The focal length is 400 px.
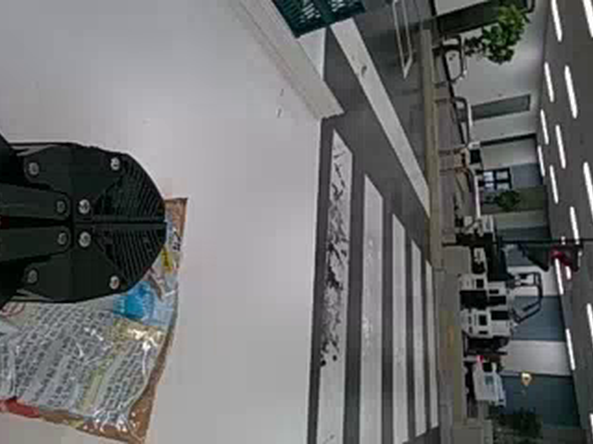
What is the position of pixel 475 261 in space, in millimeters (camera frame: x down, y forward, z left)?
(843, 8563, -3776)

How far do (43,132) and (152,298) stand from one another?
0.444 feet

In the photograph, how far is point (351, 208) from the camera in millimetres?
3119

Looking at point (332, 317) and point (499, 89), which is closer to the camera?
point (332, 317)

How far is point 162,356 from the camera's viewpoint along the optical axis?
0.261 m

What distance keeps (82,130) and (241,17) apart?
29.7 cm

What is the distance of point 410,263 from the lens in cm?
490.4

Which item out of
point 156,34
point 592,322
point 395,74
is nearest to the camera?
point 156,34

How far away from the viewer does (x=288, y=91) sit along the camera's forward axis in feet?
1.985

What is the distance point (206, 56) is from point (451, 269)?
6606 mm

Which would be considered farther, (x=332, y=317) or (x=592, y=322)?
(x=592, y=322)

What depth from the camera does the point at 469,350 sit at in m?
8.895

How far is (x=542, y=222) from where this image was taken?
516.05 inches

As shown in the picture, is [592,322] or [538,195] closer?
[592,322]

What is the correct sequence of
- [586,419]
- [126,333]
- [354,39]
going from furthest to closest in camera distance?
[586,419] > [354,39] > [126,333]

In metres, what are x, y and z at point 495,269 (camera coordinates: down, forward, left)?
(1.099, 9.404, -4.622)

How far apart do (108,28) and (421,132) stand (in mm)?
6902

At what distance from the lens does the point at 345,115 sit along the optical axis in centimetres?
321.3

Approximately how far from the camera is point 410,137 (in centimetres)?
571.9

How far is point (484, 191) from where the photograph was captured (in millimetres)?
13690

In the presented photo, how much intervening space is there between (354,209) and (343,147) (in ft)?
1.651

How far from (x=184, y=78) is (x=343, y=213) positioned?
8.548 feet

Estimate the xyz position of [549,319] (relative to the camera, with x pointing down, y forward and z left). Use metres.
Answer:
(3.027, 12.567, -7.852)
